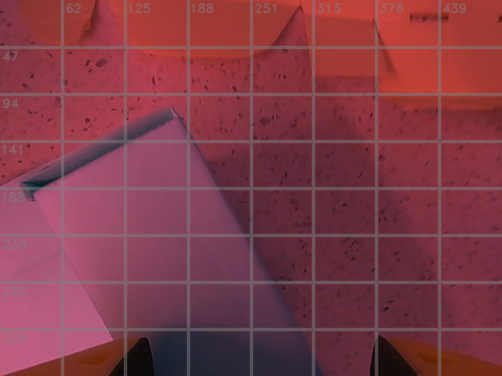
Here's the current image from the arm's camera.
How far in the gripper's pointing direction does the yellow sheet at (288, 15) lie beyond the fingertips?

Roughly 16.1 cm

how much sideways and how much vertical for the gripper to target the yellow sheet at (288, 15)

1.4 cm right and 6.8 cm up

